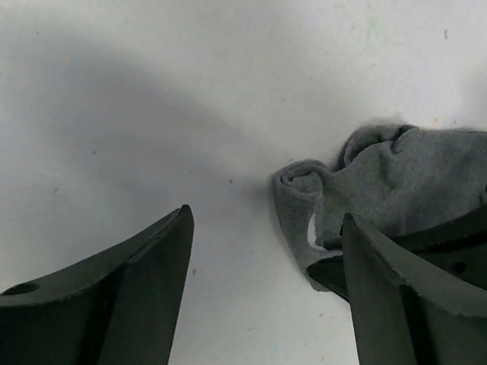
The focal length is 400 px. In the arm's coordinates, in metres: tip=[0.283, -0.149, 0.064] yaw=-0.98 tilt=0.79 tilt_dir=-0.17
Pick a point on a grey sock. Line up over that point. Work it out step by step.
Grey sock: pixel (409, 178)
Spot straight below the gripper: (207, 176)
Gap right in the image ≈ 0.134 m
Gap up in the image ≈ -0.024 m
Image right, in the arm's axes = (cos(yaw), sin(yaw)) = (cos(-0.98), sin(-0.98)) = (0.557, -0.830)
Image up, in the arm's axes = (-sin(yaw), cos(yaw)) = (0.830, 0.557)
Move = gap right * image right + gap up * image up = 0.134 * (0.557, -0.830) + (-0.024) * (0.830, 0.557) = (0.055, -0.125) m
New position = tip + move = (0.283, -0.149) + (0.055, -0.125) = (0.338, -0.274) m
Distance to move = sqrt(0.055^2 + (-0.125)^2) = 0.137 m
Already lined up (within 0.02 m)? 0.137 >= 0.02, so no
